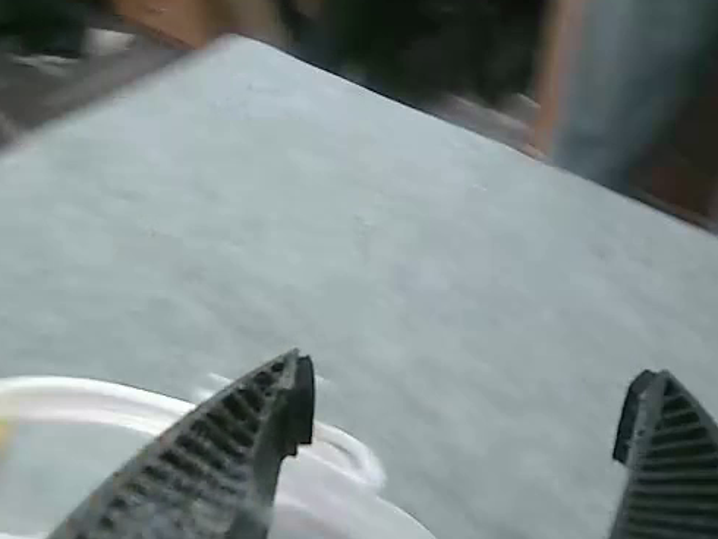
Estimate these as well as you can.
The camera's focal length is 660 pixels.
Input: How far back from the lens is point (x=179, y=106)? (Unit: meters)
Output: 0.521m.
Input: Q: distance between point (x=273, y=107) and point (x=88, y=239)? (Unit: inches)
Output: 6.8in.
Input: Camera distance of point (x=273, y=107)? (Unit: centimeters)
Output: 51.5cm.
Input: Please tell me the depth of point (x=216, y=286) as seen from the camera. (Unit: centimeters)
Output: 39.8cm.
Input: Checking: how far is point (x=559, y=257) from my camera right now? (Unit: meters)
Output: 0.400m.
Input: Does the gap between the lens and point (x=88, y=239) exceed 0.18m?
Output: Yes.
